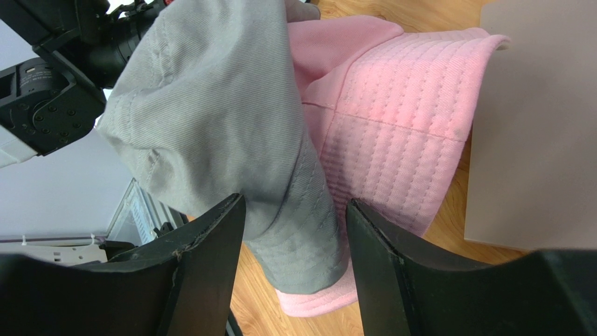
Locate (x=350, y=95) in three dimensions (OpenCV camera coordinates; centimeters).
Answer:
(2.7, -3.5, 14.9)

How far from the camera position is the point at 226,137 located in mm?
139

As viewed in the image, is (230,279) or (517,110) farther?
(517,110)

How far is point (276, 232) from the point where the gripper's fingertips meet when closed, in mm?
18

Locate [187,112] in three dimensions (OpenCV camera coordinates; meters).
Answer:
(-0.047, -0.024, 0.132)

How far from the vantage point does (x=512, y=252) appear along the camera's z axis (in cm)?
26.0

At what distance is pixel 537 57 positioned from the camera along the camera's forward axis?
0.260 metres

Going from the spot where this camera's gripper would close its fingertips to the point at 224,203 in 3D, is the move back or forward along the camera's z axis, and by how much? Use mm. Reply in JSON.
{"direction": "back", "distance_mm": 21}

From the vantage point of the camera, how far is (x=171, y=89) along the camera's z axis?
0.442ft

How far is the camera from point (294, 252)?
6.11 inches

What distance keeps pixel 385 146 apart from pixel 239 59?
0.077 m

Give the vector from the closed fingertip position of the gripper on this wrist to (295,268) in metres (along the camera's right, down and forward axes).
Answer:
(0.001, 0.037, 0.009)

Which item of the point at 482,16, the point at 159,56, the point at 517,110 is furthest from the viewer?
the point at 482,16

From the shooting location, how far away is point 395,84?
136 mm

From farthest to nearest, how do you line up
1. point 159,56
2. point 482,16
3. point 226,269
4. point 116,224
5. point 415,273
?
point 116,224 → point 482,16 → point 159,56 → point 226,269 → point 415,273

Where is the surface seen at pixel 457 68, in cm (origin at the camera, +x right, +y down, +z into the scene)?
(6.7, -4.0, 12.2)

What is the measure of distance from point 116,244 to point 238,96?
1.555ft

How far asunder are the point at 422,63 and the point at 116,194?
833 mm

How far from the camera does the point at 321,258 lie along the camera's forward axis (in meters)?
0.153

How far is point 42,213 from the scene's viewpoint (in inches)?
27.54

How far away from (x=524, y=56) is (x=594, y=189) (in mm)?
126

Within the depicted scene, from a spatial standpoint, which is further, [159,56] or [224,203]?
[159,56]

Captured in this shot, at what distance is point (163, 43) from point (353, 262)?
0.452 ft

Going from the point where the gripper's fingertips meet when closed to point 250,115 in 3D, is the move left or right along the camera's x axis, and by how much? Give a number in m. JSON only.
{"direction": "left", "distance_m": 0.020}

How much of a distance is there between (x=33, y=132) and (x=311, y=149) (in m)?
0.267

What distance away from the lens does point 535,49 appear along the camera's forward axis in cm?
26.3

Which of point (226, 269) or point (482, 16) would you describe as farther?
point (482, 16)
